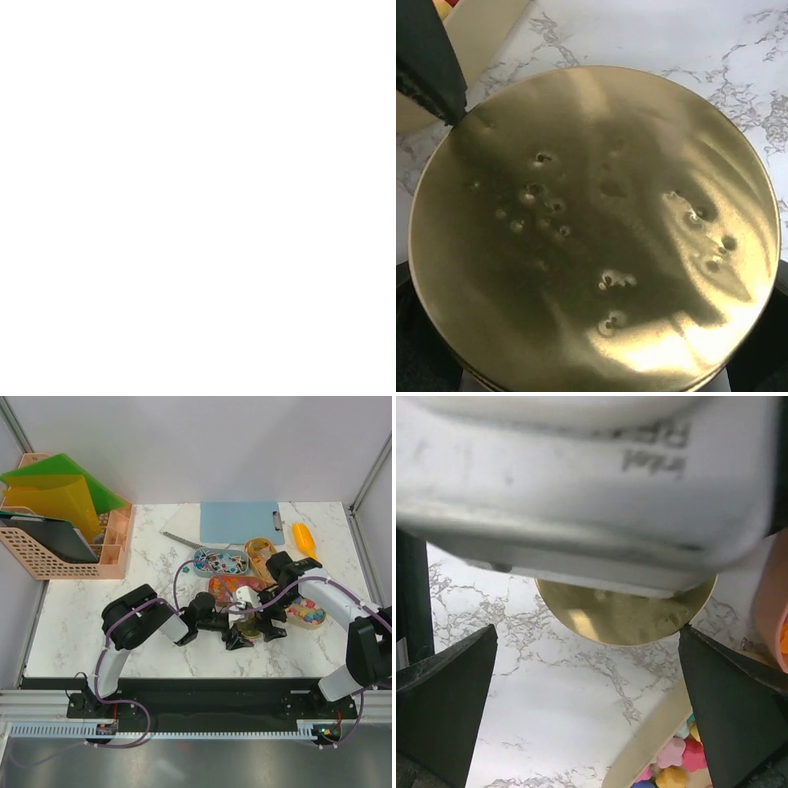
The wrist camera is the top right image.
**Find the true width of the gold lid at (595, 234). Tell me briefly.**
Around 79 mm across.

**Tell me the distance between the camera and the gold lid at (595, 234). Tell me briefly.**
Depth: 84 mm.

